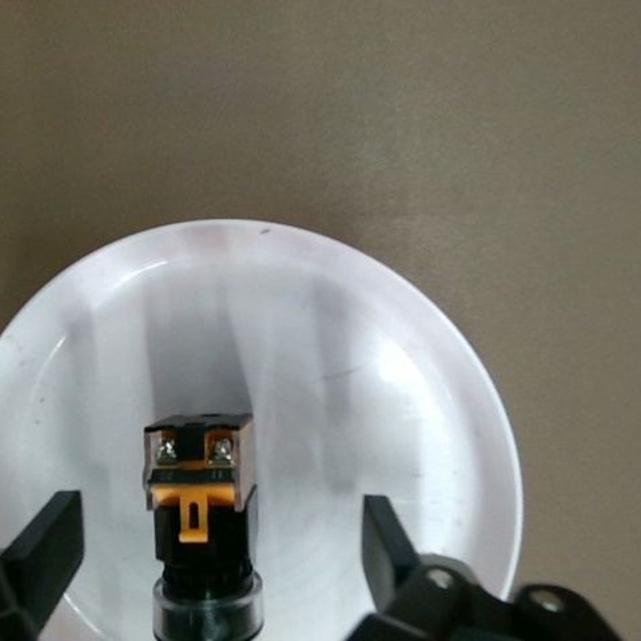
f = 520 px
Prompt: How much should the hand move up or down, in its own frame, to line up with the small white plate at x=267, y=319? Use a full sentence.
Response: The TCP, moving up or down in the tool frame to center on the small white plate, needs to go 0.059 m up.

Prompt: How far should the hand move laterally to line up with the small white plate? Use a full sentence.
Response: Laterally, the small white plate lies away from the gripper tips by 0.013 m right.

Prompt: How far in front of the tool tip does the small white plate sit along the tool axis, ignoring sideways offset? Use a full sentence.
Response: Only counting the approach direction, the small white plate is forward of the fingertip plane by 0.020 m.

